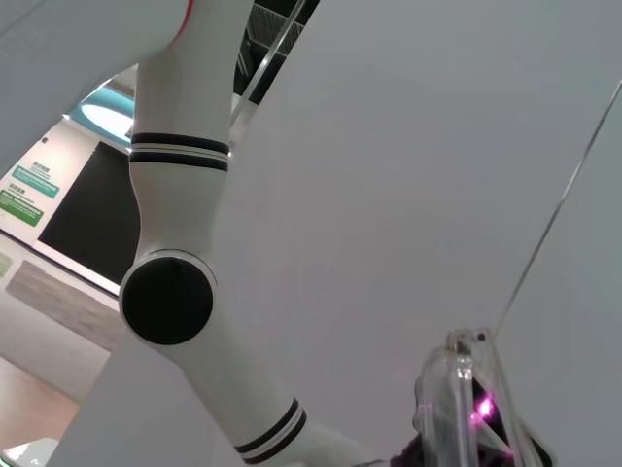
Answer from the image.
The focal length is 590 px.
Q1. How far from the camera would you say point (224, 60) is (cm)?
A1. 37.6 cm.

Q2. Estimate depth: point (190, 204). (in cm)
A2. 38.2 cm.

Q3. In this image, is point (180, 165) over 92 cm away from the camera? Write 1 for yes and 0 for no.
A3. 0

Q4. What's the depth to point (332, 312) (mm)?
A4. 715 mm.

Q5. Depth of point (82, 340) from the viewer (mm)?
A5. 3017 mm.

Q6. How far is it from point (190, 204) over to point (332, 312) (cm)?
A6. 36.6 cm.

